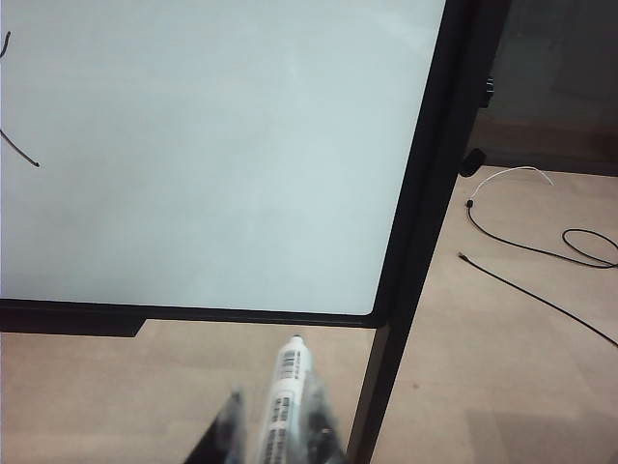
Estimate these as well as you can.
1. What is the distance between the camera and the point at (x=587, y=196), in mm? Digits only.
2378
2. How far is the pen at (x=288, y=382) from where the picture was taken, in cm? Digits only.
10.9
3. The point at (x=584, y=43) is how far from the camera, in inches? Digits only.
88.9
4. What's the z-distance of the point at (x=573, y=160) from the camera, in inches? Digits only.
103.2
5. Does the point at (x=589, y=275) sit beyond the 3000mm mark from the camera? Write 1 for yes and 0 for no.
0
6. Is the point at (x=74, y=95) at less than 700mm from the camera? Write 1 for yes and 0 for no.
1
